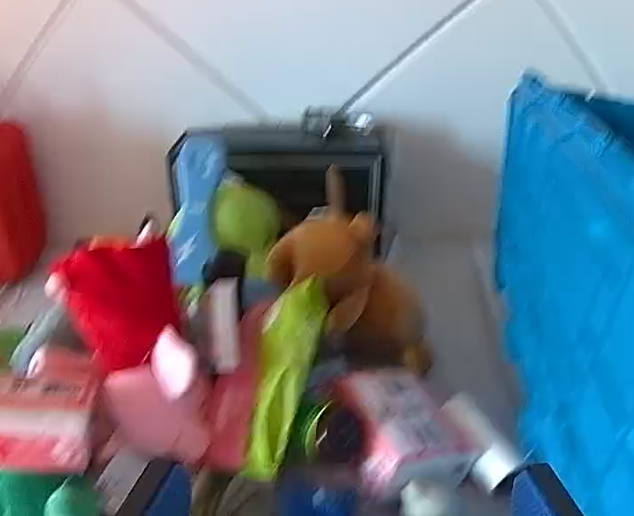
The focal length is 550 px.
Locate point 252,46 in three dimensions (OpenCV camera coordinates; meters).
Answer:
(-0.089, -0.291, 0.705)

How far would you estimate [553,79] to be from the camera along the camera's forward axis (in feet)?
2.36

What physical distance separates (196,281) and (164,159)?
1.022 ft

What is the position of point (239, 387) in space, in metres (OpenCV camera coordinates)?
(-0.064, 0.105, 0.434)

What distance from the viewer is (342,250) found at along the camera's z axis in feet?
1.62

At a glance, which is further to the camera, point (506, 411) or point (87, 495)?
point (506, 411)

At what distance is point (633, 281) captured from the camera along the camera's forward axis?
9.21 inches

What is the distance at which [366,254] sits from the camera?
0.51m

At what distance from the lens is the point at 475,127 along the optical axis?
2.492 ft

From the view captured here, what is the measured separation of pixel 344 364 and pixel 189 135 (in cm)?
41.1

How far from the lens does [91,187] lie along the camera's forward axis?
31.27 inches

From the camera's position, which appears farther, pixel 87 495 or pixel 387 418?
pixel 387 418

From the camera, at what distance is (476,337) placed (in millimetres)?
608

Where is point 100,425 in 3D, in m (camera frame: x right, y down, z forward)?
(-0.172, 0.126, 0.389)

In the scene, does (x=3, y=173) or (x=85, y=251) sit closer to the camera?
(x=85, y=251)

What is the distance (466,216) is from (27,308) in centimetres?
66.0

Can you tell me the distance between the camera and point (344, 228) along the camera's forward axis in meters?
0.51

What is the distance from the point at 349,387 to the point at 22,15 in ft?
2.27

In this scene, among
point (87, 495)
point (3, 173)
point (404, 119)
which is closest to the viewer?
point (87, 495)

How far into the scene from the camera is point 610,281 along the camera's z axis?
0.26 m

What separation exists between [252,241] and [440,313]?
0.24m

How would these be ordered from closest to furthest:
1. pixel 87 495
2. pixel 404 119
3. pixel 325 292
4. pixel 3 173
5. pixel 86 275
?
pixel 87 495 < pixel 86 275 < pixel 325 292 < pixel 3 173 < pixel 404 119

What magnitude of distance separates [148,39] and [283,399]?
550 mm
